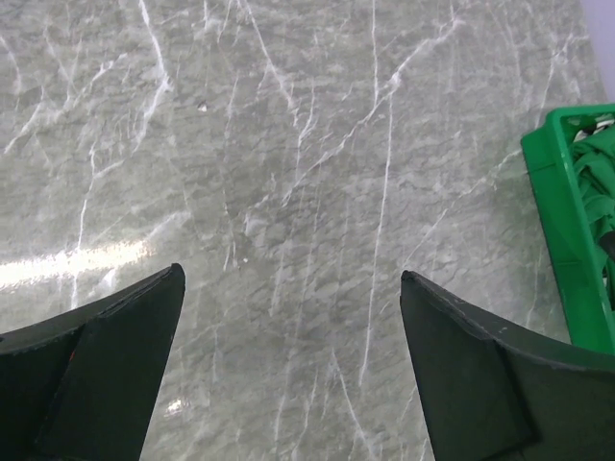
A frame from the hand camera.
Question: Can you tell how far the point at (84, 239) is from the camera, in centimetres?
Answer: Its depth is about 32.8 cm.

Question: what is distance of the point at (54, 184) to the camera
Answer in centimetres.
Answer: Somewhere near 32.7 cm.

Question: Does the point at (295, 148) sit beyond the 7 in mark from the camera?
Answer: Yes

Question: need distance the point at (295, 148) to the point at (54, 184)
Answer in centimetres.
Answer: Roughly 22.7 cm in a straight line.

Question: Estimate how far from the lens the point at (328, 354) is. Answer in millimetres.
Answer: 381 mm.

